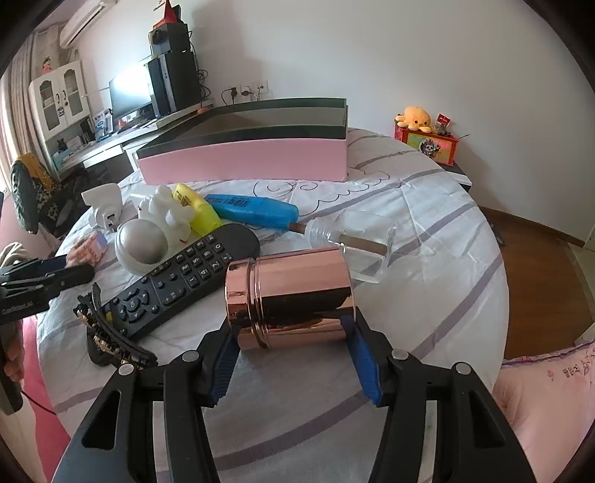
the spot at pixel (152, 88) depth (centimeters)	78.7
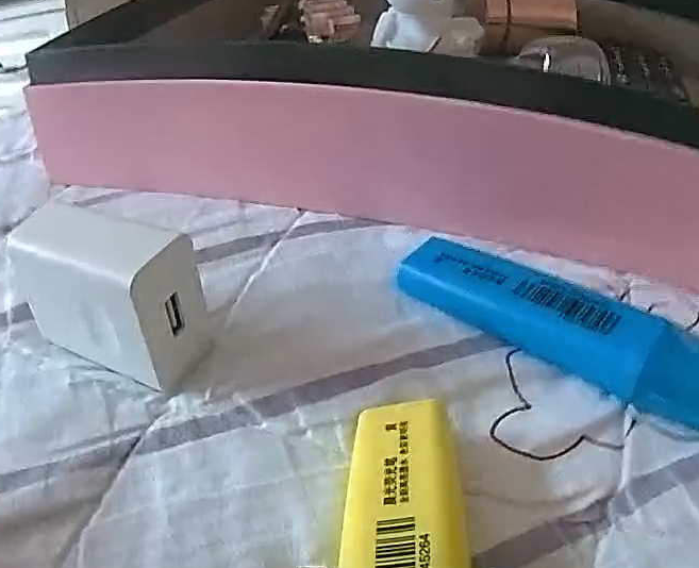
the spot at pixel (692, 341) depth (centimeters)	14.1
